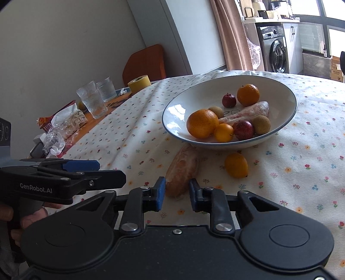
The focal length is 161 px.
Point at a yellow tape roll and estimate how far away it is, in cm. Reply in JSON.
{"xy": [139, 83], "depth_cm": 53.0}
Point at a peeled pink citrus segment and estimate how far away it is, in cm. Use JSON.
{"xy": [248, 113], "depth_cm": 20.1}
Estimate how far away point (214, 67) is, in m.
1.043
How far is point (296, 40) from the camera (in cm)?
143.9
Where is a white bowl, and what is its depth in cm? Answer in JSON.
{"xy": [194, 96], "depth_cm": 29.8}
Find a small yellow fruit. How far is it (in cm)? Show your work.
Pixel: (236, 164)
Opposite edges: (236, 152), (236, 178)
Size in pixels = 178 − 152 = 26 px
True size ≈ 2.7 cm
Distance = focal length × true size ÷ size in pixels = 161 × 2.7 ÷ 26 = 16.7 cm
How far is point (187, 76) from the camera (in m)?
0.517
